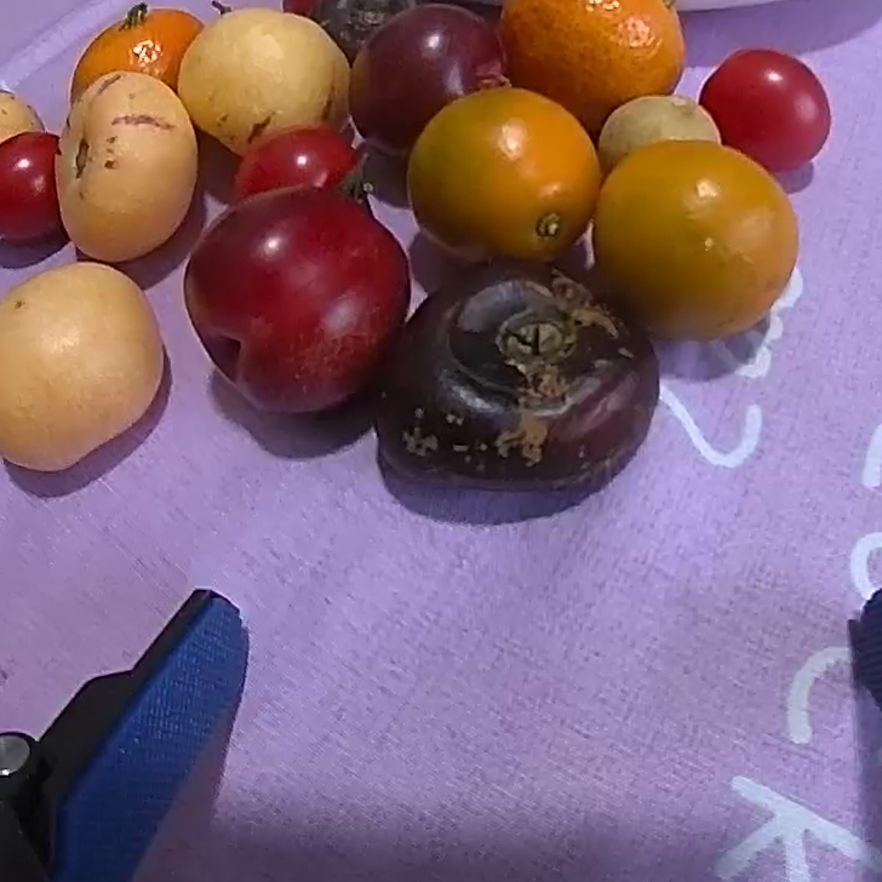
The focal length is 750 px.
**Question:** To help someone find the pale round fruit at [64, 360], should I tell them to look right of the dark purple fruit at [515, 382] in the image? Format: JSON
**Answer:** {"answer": "no"}

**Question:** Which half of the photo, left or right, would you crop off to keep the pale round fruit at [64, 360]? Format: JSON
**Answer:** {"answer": "right"}

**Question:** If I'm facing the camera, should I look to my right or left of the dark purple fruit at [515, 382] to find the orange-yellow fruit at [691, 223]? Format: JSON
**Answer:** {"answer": "left"}

